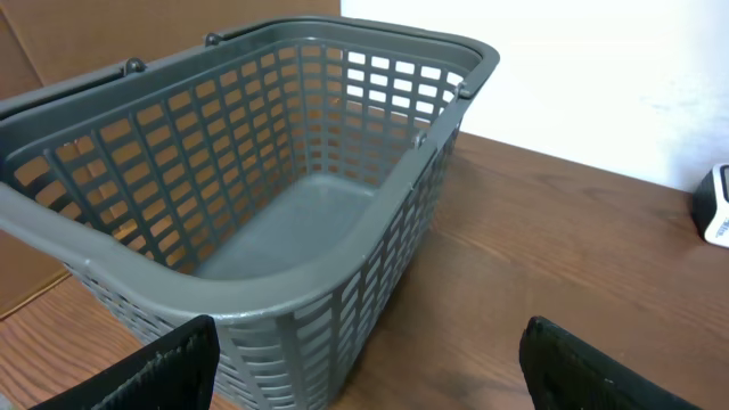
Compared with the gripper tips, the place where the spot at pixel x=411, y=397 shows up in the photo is lower.
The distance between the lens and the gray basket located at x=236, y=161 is 48.4 cm.
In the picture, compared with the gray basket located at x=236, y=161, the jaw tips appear lower.
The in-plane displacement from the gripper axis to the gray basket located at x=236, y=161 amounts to 17.2 cm to the left and 8.9 cm down.
